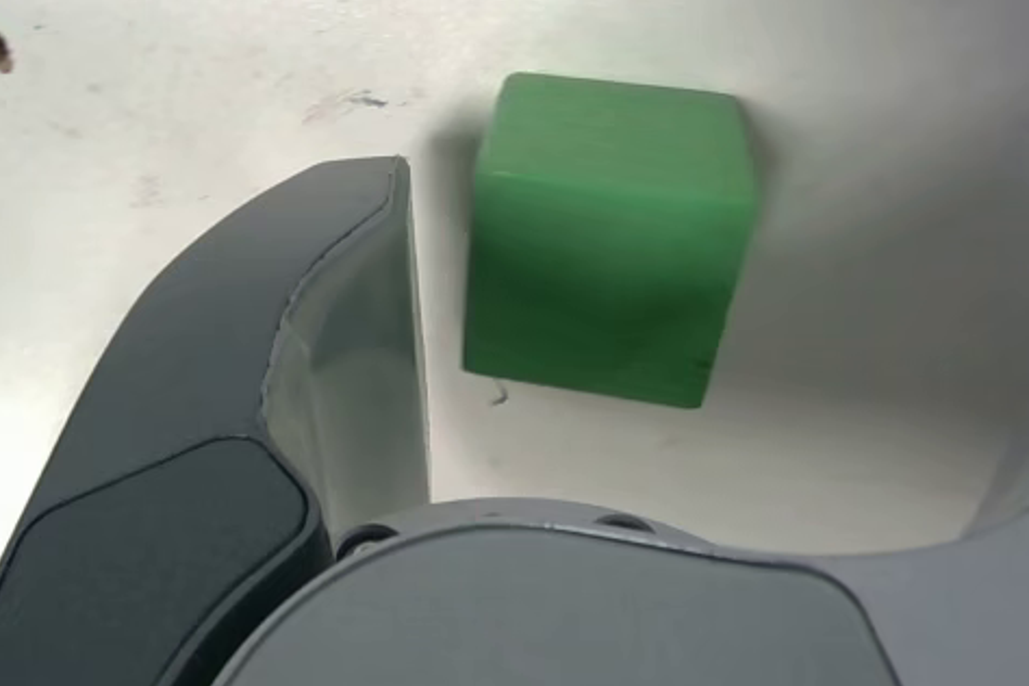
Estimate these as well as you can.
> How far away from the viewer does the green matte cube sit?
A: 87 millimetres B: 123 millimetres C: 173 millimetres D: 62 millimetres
B
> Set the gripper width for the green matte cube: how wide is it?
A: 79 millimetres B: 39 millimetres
B
